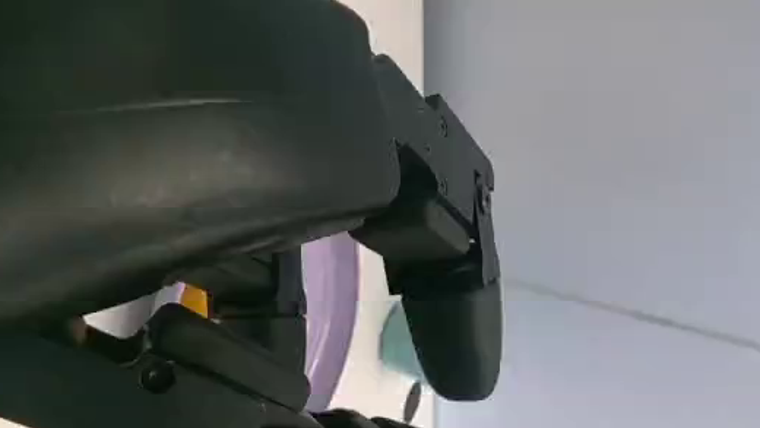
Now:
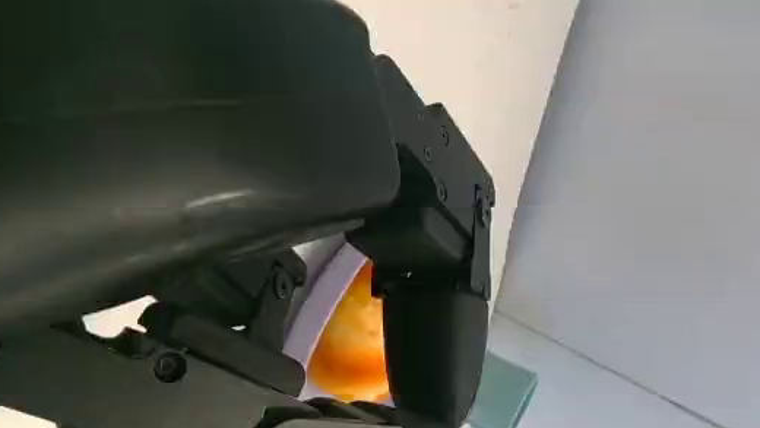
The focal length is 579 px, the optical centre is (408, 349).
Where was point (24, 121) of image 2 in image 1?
on the gripper
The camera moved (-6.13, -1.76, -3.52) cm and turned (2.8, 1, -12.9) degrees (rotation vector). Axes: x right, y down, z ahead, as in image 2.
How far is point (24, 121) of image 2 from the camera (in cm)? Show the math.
Same point in image 1: it moves with the camera, so can't triangulate
Estimated depth: about 5.2 cm
